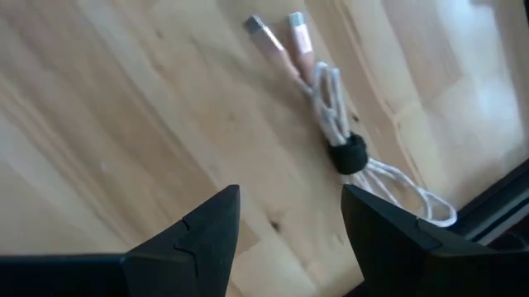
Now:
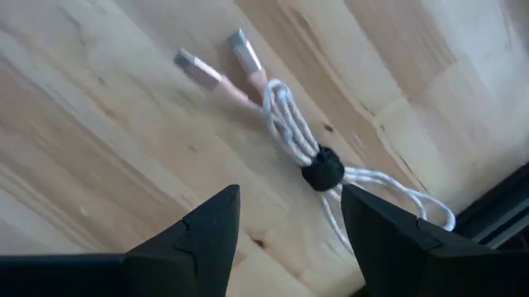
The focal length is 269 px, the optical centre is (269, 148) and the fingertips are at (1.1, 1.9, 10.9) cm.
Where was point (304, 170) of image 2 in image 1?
[333, 151]
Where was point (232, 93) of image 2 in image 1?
[287, 65]
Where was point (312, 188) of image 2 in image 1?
[337, 171]
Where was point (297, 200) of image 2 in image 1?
[316, 184]
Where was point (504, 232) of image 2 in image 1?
[496, 228]
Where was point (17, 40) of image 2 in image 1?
out of view
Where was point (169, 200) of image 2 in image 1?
[197, 169]
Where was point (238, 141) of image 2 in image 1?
[276, 116]
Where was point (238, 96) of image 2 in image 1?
[291, 69]
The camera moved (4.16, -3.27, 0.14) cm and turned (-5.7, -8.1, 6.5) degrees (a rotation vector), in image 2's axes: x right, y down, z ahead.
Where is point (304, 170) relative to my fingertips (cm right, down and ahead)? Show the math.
Match in image 1: (333, 151)
Lens distortion: small
Corrected for the turn = (333, 151) rotated by (5.7, 8.1, -6.5) degrees = (374, 114)
Parallax in x = 374 - 304 = 70 px
Pixels from centre = 374 - 269 = 105 px
Depth = (focal length * move right - pixels from centre * move ahead) / parallax = (269 * 4.16 - 105 * 0.14) / 70 = (1119.04 - 14.7) / 70 = 1104.34 / 70 = 15.8 cm
Right of the camera = (x - centre x) * depth / focal length = (304 - 269) * 15.8 / 269 = 2.1 cm
Down from the camera = (y - centre y) * depth / focal length = (170 - 148) * 15.8 / 269 = 1.3 cm
From the fingertips = (right, down, depth) - fingertips = (2.1, 1.3, 15.8) - (1.1, 1.9, 10.9) = (1.0, -0.6, 4.9) cm
Between the fingers? no
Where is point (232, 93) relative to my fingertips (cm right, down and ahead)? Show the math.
Match in image 1: (287, 65)
Lens distortion: small
Corrected for the turn = (287, 65) rotated by (5.7, 8.1, -6.5) degrees = (315, 29)
Parallax in x = 315 - 232 = 83 px
Pixels from centre = 315 - 269 = 46 px
Depth = (focal length * move right - pixels from centre * move ahead) / parallax = (269 * 4.16 - 46 * 0.14) / 83 = (1119.04 - 6.44) / 83 = 1112.6 / 83 = 13.4 cm
Right of the camera = (x - centre x) * depth / focal length = (232 - 269) * 13.4 / 269 = -1.8 cm
Down from the camera = (y - centre y) * depth / focal length = (93 - 148) * 13.4 / 269 = -2.7 cm
From the fingertips = (right, down, depth) - fingertips = (-1.8, -2.7, 13.4) - (1.1, 1.9, 10.9) = (-2.9, -4.6, 2.5) cm
Between the fingers? no
